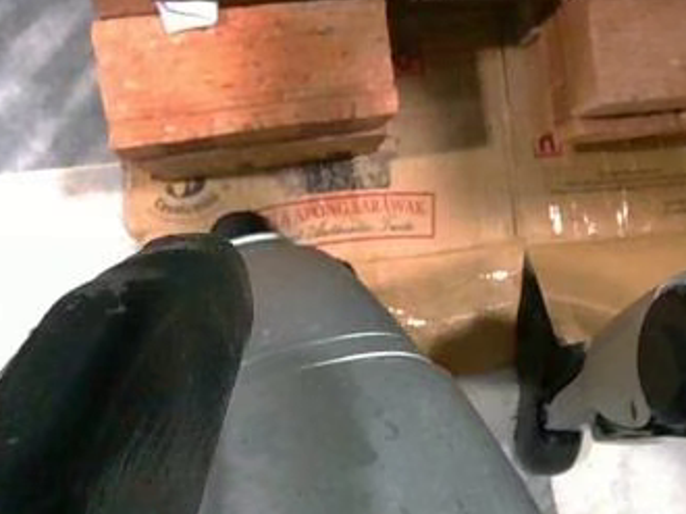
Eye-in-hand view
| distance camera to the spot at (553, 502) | 76.9 centimetres. |
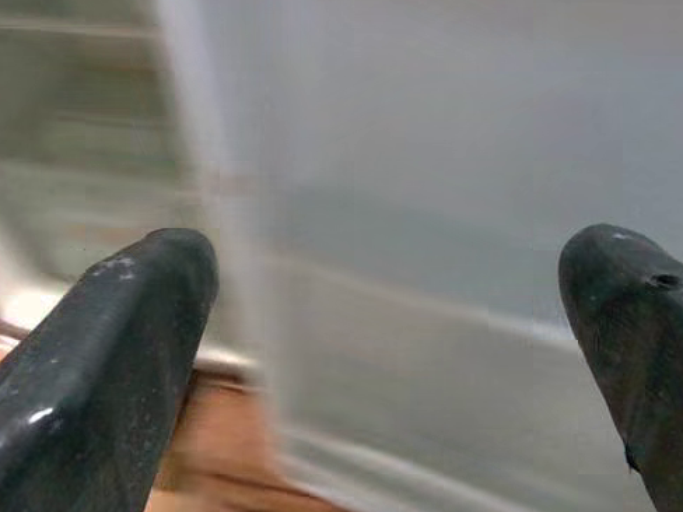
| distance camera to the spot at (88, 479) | 6.3 centimetres. |
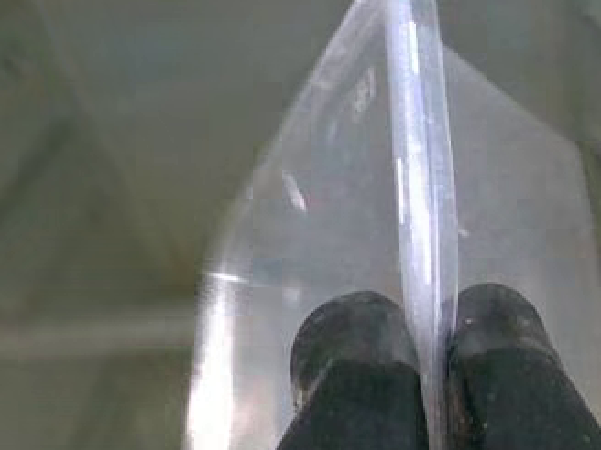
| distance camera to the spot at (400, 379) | 7.3 centimetres. |
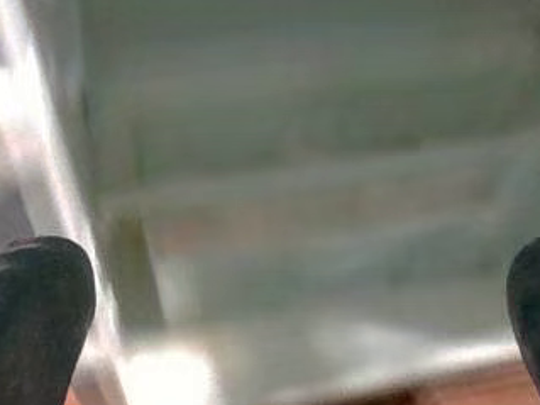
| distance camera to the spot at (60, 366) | 8.8 centimetres. |
